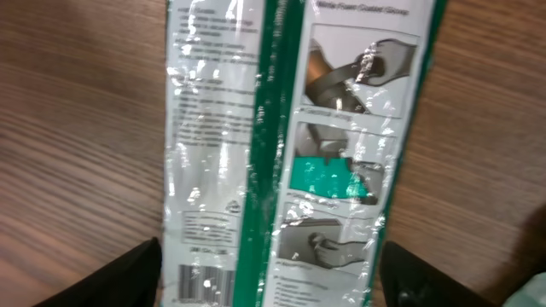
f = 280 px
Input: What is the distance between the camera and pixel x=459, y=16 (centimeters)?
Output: Around 13.2 cm.
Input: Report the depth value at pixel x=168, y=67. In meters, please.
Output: It's about 0.157 m away.
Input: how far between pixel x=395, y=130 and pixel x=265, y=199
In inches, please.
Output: The distance is about 3.2 in.
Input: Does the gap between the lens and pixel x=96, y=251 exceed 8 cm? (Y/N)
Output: Y
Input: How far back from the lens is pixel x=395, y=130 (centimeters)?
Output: Roughly 14.5 cm from the viewpoint.
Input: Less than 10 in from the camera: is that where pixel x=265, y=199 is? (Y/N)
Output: Y
